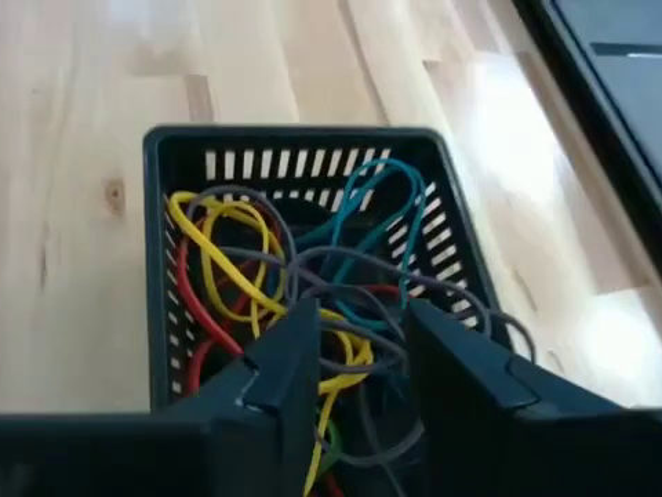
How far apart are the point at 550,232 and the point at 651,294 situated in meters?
0.065

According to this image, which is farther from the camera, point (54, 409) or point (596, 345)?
point (596, 345)

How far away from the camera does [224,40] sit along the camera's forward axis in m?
0.246

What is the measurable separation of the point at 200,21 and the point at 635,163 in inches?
10.34

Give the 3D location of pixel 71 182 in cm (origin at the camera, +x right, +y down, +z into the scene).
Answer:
(-11.2, -2.8, 19.2)

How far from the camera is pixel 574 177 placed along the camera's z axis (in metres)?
0.268

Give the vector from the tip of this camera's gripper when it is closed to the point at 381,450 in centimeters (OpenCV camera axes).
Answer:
(0.6, 4.7, 3.6)

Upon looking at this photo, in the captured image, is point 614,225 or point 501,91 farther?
point 501,91

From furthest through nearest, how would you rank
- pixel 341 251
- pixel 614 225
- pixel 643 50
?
pixel 643 50, pixel 614 225, pixel 341 251

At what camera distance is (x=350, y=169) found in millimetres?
185

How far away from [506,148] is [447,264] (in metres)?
0.127

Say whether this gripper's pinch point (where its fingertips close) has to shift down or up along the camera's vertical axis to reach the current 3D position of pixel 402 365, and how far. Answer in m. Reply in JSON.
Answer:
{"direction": "down", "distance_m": 0.021}

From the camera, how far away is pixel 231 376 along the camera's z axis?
67 millimetres

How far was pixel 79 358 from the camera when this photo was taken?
16.5 cm

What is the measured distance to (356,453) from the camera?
0.478 feet

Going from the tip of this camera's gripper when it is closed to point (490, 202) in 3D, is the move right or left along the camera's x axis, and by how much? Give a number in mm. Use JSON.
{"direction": "right", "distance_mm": 76}

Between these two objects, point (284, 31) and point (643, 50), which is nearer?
point (284, 31)

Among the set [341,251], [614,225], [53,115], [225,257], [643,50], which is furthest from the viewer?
[643,50]

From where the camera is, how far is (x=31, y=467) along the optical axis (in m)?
0.035

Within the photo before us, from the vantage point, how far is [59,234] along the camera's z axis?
0.596 ft

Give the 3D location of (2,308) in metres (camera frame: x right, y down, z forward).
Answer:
(-0.122, 0.022, 0.166)

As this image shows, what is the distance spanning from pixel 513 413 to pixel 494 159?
0.222 meters

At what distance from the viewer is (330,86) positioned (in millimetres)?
251

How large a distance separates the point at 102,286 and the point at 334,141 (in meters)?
0.107

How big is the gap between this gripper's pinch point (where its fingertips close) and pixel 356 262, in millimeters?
77

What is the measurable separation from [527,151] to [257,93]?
161 millimetres

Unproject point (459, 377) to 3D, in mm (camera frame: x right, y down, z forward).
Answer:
(22, 22, 76)
